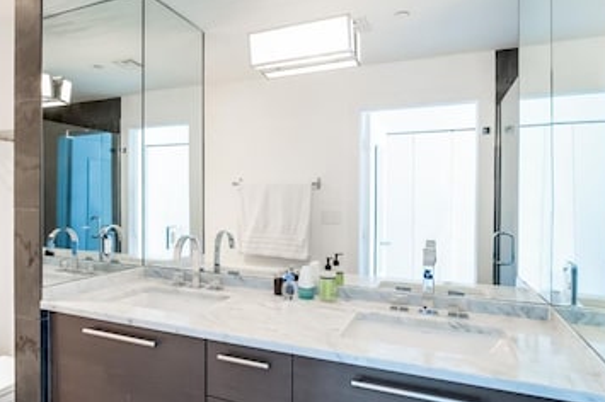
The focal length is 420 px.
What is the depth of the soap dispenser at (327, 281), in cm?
182.5
